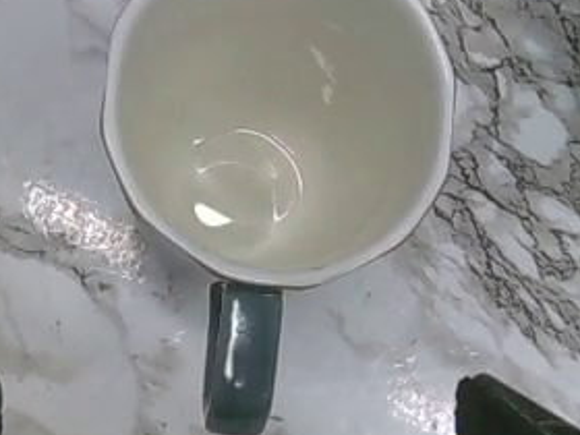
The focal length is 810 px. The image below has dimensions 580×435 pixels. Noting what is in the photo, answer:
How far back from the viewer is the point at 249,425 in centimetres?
19.3

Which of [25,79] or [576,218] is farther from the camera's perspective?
[576,218]

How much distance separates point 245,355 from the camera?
0.621ft

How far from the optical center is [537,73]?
324 mm

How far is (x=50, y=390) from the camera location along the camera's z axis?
0.28m

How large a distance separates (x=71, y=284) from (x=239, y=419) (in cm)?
11.6

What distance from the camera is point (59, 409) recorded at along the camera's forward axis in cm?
27.5

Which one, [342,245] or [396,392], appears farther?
[396,392]

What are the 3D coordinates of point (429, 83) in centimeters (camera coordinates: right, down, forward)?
(3.3, -3.1, 19.7)

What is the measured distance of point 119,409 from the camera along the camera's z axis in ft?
0.91

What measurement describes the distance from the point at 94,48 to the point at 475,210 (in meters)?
0.15

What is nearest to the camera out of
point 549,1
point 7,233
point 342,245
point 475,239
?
point 342,245

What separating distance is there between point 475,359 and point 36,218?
0.551ft

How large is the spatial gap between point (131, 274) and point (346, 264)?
123mm

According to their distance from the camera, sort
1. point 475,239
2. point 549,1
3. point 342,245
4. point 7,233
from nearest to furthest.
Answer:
point 342,245, point 7,233, point 475,239, point 549,1

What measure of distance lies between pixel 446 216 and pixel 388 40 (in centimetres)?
12.1

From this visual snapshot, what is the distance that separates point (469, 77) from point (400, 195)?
0.14 meters

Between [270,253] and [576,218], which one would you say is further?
[576,218]

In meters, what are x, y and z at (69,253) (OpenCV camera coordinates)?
(-0.078, 0.013, 0.284)

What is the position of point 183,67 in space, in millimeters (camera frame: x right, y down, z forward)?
(-26, -36, 199)

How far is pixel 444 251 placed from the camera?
306mm

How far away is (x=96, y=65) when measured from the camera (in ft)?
0.98

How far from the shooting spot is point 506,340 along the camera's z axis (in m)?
0.30
